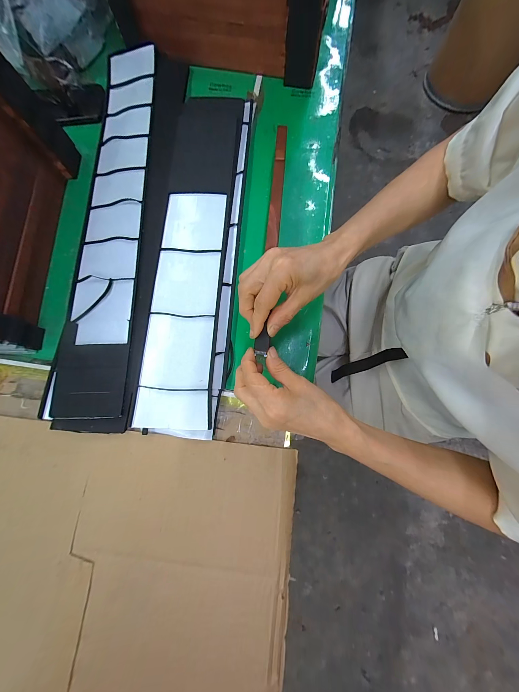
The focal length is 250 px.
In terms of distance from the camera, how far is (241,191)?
1.295 feet

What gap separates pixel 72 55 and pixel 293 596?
151.9 centimetres

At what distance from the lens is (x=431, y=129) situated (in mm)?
1293

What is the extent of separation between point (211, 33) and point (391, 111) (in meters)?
1.362

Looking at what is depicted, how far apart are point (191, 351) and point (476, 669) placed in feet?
4.585

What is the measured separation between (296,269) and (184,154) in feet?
1.096

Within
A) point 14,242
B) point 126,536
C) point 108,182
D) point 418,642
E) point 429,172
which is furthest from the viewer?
point 418,642

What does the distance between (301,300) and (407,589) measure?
45.44 inches

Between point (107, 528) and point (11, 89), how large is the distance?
1.851 ft

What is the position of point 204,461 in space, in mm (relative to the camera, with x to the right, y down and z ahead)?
(-69, 144, 308)

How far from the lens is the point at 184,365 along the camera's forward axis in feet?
1.065

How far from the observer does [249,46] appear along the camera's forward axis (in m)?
0.422

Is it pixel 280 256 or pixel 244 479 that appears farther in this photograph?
pixel 244 479

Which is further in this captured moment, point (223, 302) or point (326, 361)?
point (326, 361)

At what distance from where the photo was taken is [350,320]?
45.2 centimetres

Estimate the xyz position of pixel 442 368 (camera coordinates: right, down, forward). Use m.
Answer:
(0.167, 0.021, 0.225)

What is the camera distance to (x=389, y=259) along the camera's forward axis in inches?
17.70

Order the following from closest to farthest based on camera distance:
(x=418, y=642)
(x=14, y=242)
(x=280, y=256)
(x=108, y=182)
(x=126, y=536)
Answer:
(x=280, y=256) → (x=126, y=536) → (x=14, y=242) → (x=108, y=182) → (x=418, y=642)

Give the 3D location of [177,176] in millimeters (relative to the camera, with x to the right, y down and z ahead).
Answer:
(-130, -268, 391)

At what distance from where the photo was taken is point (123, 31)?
0.429m

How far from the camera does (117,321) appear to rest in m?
0.343

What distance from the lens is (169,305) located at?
33.9cm

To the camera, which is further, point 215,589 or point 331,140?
point 331,140
